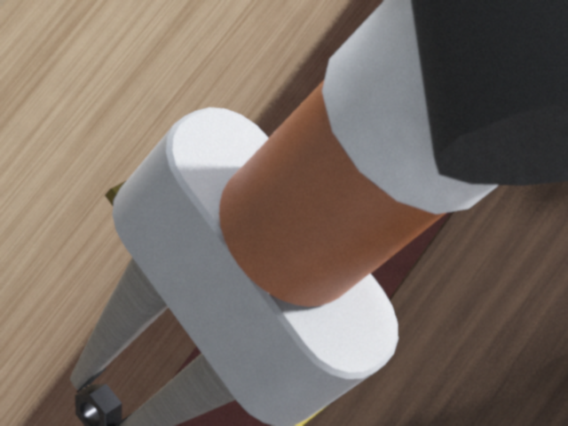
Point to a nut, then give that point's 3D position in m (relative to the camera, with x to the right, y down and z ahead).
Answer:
[98, 406], at (-0.081, 0.084, 0.539)

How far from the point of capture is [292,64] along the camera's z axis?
45.74 inches

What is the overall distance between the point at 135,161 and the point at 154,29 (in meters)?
0.169

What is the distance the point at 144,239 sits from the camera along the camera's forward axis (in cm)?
44.4

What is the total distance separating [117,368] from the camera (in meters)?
1.369

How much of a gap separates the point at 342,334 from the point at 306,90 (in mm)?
905

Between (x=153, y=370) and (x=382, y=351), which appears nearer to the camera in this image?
(x=382, y=351)

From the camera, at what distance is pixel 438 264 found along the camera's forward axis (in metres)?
0.944

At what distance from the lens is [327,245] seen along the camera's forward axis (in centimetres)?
38.6

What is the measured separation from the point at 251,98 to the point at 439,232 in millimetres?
241

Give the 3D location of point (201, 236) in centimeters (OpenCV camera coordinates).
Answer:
(-2.8, 0.8, 42.3)

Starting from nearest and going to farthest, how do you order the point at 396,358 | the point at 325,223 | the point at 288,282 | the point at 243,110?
1. the point at 325,223
2. the point at 288,282
3. the point at 396,358
4. the point at 243,110

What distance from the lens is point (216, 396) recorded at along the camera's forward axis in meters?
0.472

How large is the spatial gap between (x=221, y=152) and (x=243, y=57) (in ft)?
1.809

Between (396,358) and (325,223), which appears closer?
(325,223)

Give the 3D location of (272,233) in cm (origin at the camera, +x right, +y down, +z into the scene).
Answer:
(-0.4, 0.7, 39.4)

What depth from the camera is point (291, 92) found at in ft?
4.090

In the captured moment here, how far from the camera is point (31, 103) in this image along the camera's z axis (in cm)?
64.0
